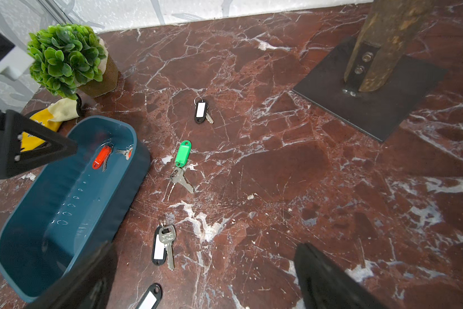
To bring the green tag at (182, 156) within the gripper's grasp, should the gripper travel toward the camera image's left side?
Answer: yes
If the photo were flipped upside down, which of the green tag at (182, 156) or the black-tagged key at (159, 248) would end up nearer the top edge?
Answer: the black-tagged key
